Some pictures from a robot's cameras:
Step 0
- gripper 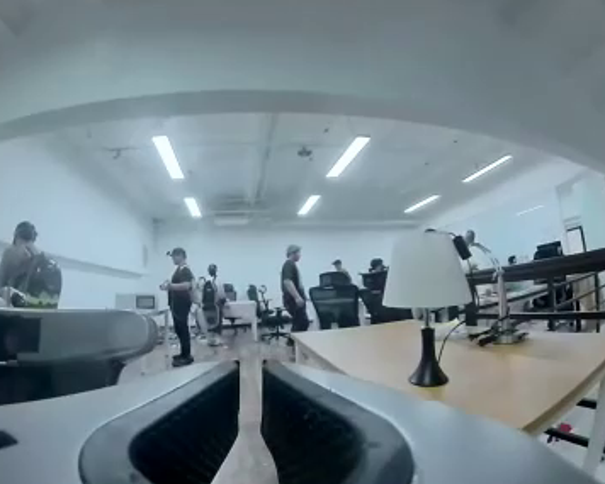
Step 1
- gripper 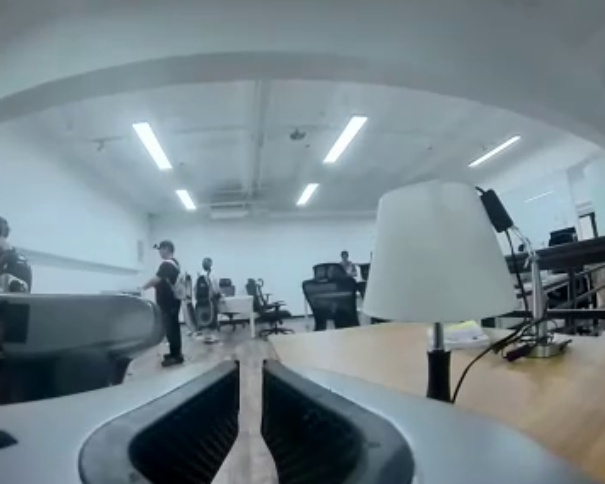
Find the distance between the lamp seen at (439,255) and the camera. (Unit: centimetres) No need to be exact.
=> 29 cm
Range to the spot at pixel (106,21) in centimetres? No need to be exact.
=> 97 cm
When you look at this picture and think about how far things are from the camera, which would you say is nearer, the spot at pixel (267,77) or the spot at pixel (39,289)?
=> the spot at pixel (267,77)
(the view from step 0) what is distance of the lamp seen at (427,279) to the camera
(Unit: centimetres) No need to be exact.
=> 56 cm
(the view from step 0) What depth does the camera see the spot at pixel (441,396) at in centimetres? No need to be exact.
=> 50 cm
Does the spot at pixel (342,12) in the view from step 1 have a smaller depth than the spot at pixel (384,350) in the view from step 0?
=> no
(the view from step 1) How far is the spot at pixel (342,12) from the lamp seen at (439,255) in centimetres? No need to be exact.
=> 173 cm
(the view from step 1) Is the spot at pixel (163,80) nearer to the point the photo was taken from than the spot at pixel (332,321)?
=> yes
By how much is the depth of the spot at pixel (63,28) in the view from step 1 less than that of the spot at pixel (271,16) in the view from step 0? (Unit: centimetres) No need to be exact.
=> 61 cm
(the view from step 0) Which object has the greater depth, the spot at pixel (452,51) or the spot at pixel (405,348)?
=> the spot at pixel (452,51)
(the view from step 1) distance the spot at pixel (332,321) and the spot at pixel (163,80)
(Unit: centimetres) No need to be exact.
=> 224 cm
